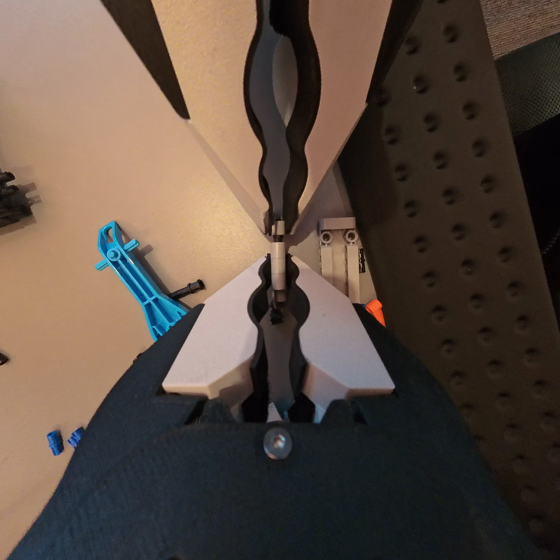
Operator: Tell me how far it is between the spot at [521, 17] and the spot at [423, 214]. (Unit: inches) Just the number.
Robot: 53.2
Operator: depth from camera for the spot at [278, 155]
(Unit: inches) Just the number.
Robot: 6.0
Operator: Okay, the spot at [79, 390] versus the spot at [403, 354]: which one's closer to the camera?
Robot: spot at [403, 354]
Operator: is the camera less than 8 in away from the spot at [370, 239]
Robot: Yes
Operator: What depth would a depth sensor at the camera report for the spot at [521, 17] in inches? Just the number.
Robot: 32.4
